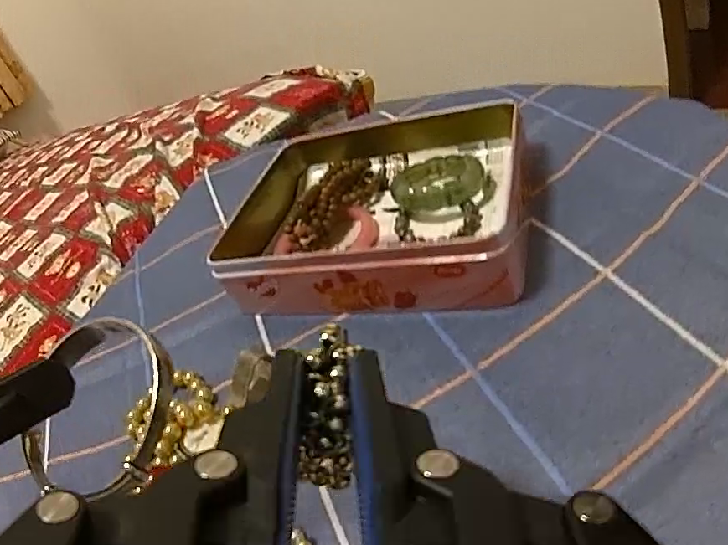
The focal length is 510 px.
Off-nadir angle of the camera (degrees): 52
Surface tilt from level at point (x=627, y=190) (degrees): 0
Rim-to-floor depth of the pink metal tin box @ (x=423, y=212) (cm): 4
